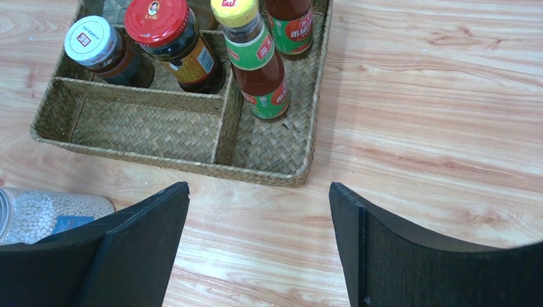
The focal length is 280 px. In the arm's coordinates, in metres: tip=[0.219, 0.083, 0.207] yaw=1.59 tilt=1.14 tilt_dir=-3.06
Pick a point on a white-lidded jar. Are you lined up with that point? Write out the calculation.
White-lidded jar: pixel (40, 213)
Going straight down, the gripper lands at: (287, 210)
Offset right in the picture ≈ -0.231 m
Offset up in the picture ≈ -0.008 m
Picture right, in the arm's axes = (cos(yaw), sin(yaw)) = (cos(1.59), sin(1.59)) = (-0.019, 1.000)
Picture up, in the arm's axes = (-sin(yaw), cos(yaw)) = (-1.000, -0.019)
Move = offset right × picture right + offset up × picture up = -0.231 × (-0.019, 1.000) + (-0.008) × (-1.000, -0.019) = (0.012, -0.231) m
New position = tip + move = (0.219, 0.083) + (0.012, -0.231) = (0.231, -0.148) m
Length of the move = √(0.012² + (-0.231)²) = 0.231 m
Lined up (within 0.02 m)? 0.231 ≥ 0.02, so no
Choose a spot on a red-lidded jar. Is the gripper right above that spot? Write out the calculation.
Red-lidded jar: pixel (161, 25)
Going straight down, the gripper lands at: (287, 210)
Offset right in the picture ≈ -0.105 m
Offset up in the picture ≈ 0.164 m
Picture right, in the arm's axes = (cos(yaw), sin(yaw)) = (cos(1.59), sin(1.59)) = (-0.019, 1.000)
Picture up, in the arm's axes = (-sin(yaw), cos(yaw)) = (-1.000, -0.019)
Move = offset right × picture right + offset up × picture up = -0.105 × (-0.019, 1.000) + 0.164 × (-1.000, -0.019) = (-0.162, -0.108) m
New position = tip + move = (0.219, 0.083) + (-0.162, -0.108) = (0.057, -0.025) m
Length of the move = √((-0.162)² + (-0.108)²) = 0.195 m
Lined up (within 0.02 m)? 0.195 ≥ 0.02, so no
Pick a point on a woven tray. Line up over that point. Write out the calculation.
Woven tray: pixel (159, 126)
Going straight down, the gripper lands at: (287, 210)
Offset right in the picture ≈ -0.179 m
Offset up in the picture ≈ 0.118 m
Picture right, in the arm's axes = (cos(yaw), sin(yaw)) = (cos(1.59), sin(1.59)) = (-0.019, 1.000)
Picture up, in the arm's axes = (-sin(yaw), cos(yaw)) = (-1.000, -0.019)
Move = offset right × picture right + offset up × picture up = -0.179 × (-0.019, 1.000) + 0.118 × (-1.000, -0.019) = (-0.115, -0.181) m
New position = tip + move = (0.219, 0.083) + (-0.115, -0.181) = (0.104, -0.098) m
Length of the move = √((-0.115)² + (-0.181)²) = 0.214 m
Already lined up (within 0.02 m)? 0.214 ≥ 0.02, so no
